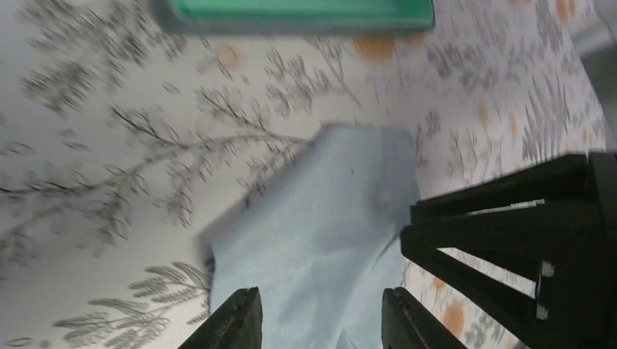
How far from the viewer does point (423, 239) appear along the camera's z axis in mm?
170

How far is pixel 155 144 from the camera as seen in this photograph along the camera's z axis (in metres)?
0.13

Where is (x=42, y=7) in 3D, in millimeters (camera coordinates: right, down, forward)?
(-81, -51, 112)

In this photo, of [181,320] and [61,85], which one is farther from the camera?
[181,320]

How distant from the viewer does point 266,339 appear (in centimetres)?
15.9

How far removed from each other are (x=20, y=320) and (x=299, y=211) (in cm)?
10.5

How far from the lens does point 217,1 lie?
14.7 cm

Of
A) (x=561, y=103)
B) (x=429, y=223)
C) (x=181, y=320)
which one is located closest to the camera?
(x=181, y=320)

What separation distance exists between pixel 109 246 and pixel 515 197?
165 millimetres

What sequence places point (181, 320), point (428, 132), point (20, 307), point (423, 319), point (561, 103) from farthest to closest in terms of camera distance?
point (561, 103) > point (428, 132) > point (181, 320) > point (20, 307) > point (423, 319)

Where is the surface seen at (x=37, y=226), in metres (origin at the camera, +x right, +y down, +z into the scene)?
(-0.080, 0.016, 0.110)

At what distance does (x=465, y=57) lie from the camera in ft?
0.91

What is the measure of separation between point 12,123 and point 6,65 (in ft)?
0.06

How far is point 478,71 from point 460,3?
5.3 cm

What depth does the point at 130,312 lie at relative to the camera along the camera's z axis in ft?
0.41

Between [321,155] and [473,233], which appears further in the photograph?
[321,155]

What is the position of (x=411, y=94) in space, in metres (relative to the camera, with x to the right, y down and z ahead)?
(0.064, -0.051, 0.230)

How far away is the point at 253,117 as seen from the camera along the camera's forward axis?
158 mm

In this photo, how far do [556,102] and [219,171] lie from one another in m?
0.41

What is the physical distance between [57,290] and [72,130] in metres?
0.05

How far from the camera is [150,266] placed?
129 millimetres

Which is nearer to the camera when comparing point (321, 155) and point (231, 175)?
point (231, 175)

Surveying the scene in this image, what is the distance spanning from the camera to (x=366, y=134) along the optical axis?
20.3cm
